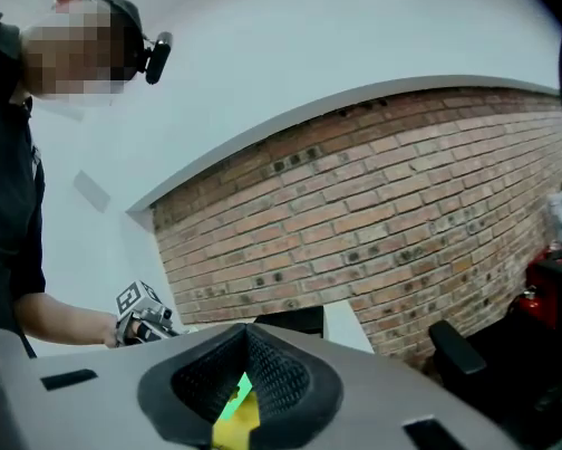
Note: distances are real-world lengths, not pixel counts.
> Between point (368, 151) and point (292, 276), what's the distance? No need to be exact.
56 centimeters
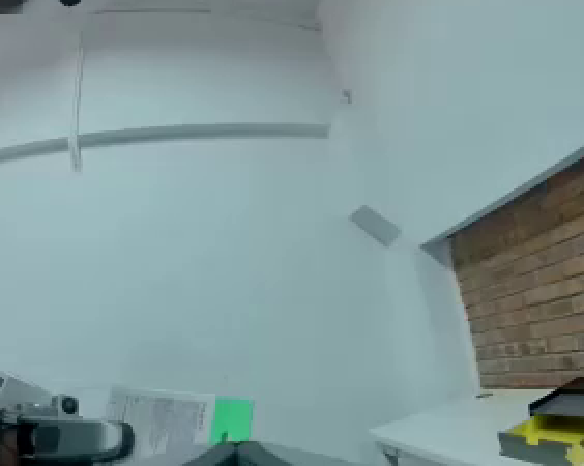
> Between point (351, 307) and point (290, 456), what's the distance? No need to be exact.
129 centimeters
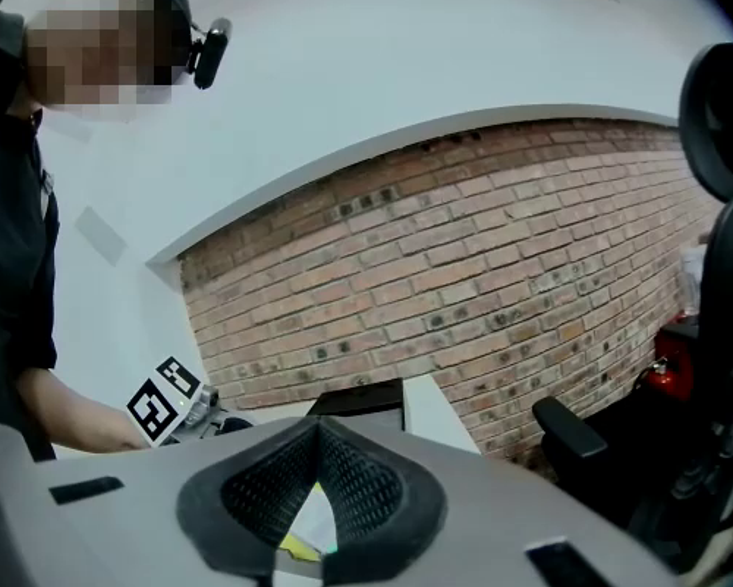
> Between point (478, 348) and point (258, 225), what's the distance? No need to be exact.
83 centimeters
